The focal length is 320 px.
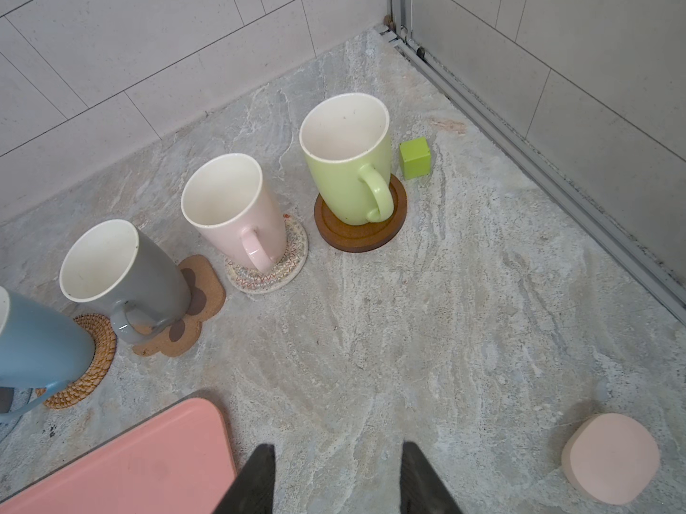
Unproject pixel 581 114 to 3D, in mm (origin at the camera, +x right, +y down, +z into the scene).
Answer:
(256, -142, 361)

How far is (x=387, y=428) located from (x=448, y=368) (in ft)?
0.24

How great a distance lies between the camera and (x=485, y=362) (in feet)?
0.93

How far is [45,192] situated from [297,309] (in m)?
0.53

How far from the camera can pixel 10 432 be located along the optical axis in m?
0.34

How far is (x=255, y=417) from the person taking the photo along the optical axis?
0.977 ft

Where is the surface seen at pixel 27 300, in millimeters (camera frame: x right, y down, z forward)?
(-315, 40, 306)

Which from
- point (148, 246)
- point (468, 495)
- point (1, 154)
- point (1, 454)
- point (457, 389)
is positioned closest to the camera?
point (468, 495)

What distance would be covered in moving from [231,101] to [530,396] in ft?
1.86

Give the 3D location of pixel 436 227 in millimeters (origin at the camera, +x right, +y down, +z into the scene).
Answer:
(102, -28, 356)

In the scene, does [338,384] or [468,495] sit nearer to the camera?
[468,495]

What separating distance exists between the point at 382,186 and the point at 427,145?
0.18 metres

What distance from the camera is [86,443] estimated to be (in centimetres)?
31.8

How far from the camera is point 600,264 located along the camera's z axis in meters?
0.31

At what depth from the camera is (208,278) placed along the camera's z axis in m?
0.38

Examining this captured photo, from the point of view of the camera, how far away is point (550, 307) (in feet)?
0.97

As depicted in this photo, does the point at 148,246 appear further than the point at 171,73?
No

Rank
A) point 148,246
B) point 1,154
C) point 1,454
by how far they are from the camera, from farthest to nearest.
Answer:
point 1,154
point 1,454
point 148,246

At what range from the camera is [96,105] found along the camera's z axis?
49.7 cm

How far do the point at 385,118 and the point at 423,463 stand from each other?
0.26 metres

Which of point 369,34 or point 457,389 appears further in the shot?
point 369,34

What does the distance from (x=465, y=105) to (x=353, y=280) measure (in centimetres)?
28.1

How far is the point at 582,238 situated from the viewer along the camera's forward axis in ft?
1.05
